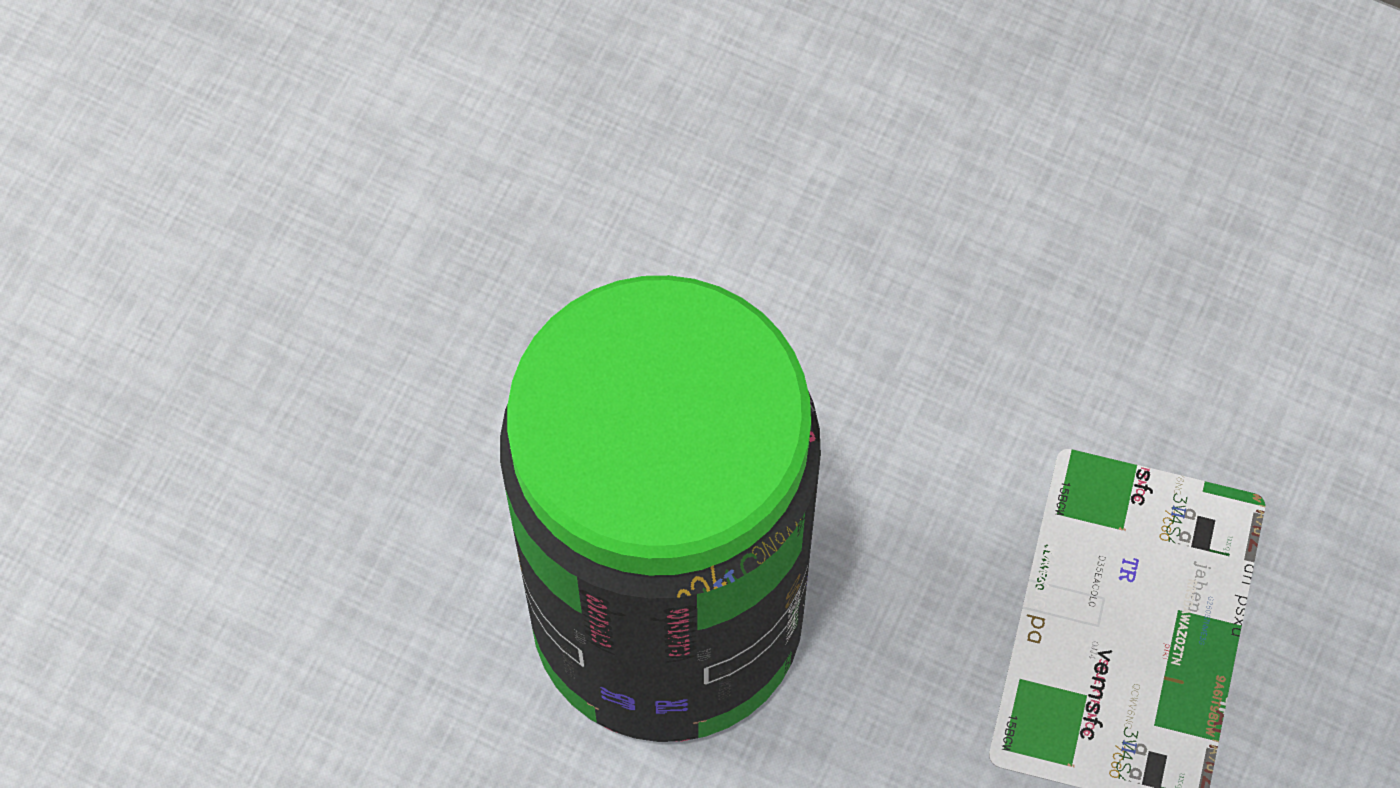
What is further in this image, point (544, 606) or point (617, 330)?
point (544, 606)

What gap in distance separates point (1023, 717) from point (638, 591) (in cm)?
15.3

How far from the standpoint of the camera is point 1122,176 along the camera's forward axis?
0.755 meters

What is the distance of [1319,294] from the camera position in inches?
29.21

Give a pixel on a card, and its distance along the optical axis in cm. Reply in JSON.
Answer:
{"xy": [1128, 628], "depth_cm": 70.8}

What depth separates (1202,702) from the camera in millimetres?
700

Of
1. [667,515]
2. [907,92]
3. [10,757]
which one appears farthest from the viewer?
[907,92]

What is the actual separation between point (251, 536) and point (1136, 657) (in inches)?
8.84

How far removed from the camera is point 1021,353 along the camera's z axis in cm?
73.6

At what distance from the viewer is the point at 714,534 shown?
56.8 cm

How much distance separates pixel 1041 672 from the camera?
70.3 cm

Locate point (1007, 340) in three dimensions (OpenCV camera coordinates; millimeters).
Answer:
(80, -14, 737)

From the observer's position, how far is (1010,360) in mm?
735

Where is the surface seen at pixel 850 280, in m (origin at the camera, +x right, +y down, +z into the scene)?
(0.039, -0.030, 0.744)

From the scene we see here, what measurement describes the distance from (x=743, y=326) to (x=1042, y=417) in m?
0.166

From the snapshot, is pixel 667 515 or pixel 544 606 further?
pixel 544 606

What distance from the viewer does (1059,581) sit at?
2.336 feet

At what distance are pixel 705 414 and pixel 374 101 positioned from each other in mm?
222
